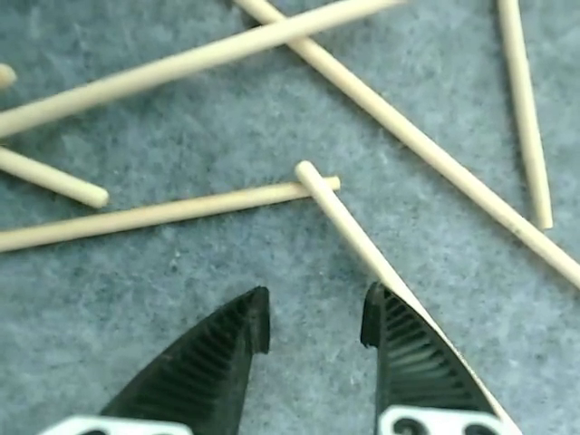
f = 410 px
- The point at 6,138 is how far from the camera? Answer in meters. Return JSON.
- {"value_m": 0.113}
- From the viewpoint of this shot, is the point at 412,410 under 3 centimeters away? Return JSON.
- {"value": false}
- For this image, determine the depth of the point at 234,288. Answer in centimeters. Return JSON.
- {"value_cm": 12.3}
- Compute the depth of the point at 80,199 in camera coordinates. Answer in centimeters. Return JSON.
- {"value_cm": 11.4}
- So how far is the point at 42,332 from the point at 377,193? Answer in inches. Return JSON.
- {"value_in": 4.2}
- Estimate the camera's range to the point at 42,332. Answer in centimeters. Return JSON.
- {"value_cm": 11.7}
